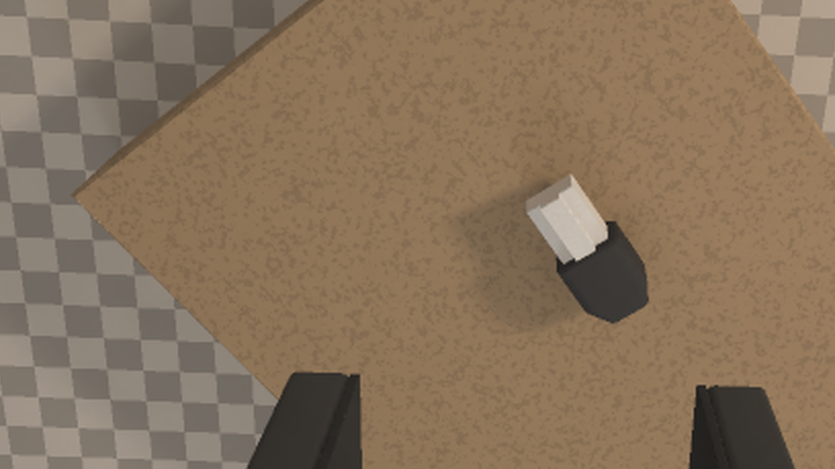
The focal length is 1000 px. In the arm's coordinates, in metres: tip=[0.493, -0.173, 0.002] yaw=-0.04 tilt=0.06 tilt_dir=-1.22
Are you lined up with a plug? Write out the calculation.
Plug: pixel (590, 252)
Going straight down, the gripper lands at: (526, 196)
Gap right in the image ≈ 0.014 m
Gap up in the image ≈ -0.008 m
Image right, in the arm's axes = (cos(yaw), sin(yaw)) = (cos(-0.04), sin(-0.04)) = (0.999, -0.040)
Image up, in the arm's axes = (-sin(yaw), cos(yaw)) = (0.040, 0.999)
Move = gap right × image right + gap up × image up = 0.014 × (0.999, -0.040) + (-0.008) × (0.040, 0.999) = (0.014, -0.009) m
Goal = tip + move = (0.493, -0.173) + (0.014, -0.009) = (0.507, -0.182) m
Distance to move = √(0.014² + (-0.009)²) = 0.017 m
Lined up (within 0.02 m)? 0.017 < 0.02, so yes
